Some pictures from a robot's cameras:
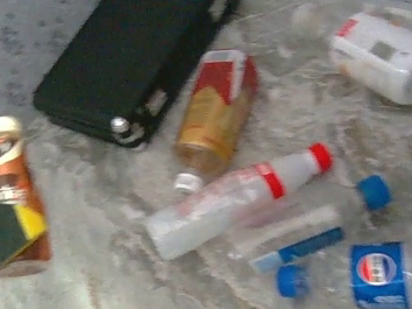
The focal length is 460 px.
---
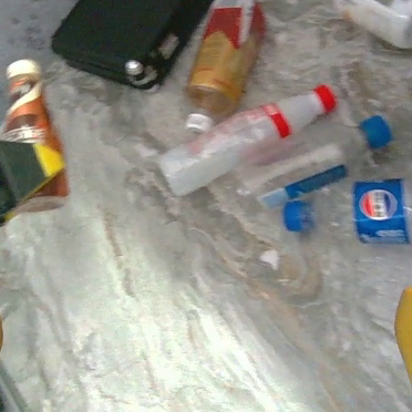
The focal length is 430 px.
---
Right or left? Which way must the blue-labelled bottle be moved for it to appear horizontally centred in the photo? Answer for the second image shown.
left
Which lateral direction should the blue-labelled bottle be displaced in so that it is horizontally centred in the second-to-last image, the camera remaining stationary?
left
